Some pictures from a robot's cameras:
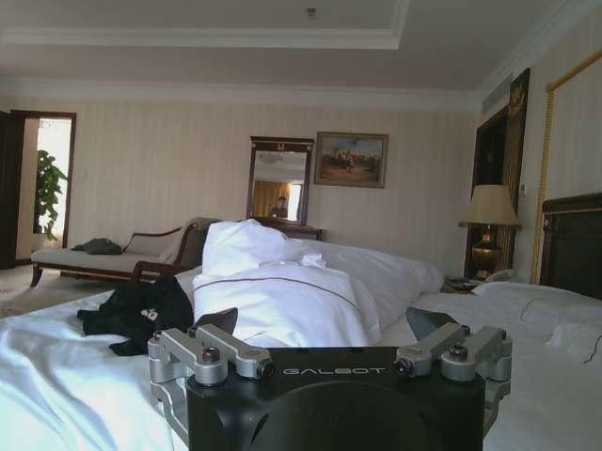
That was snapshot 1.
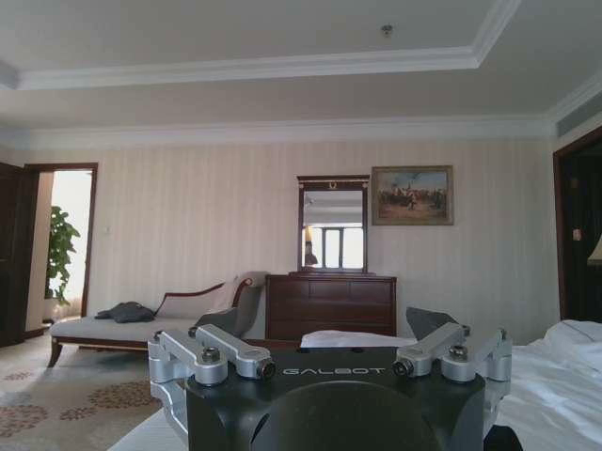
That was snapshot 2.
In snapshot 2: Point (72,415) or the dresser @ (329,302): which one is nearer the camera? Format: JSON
{"answer": "point (72,415)"}
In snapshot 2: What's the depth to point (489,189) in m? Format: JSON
{"answer_m": 3.60}
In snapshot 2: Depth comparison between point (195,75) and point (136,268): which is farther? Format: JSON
{"answer": "point (136,268)"}
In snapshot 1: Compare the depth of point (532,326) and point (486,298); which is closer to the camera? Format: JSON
{"answer": "point (532,326)"}
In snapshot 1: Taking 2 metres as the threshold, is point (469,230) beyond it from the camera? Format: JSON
{"answer": true}
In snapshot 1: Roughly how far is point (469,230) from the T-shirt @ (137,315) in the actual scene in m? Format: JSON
{"answer_m": 3.63}
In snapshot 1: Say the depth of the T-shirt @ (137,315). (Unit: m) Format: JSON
{"answer_m": 0.99}
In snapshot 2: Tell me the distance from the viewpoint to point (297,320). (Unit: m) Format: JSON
{"answer_m": 3.24}
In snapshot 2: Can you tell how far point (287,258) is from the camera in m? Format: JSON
{"answer_m": 3.77}
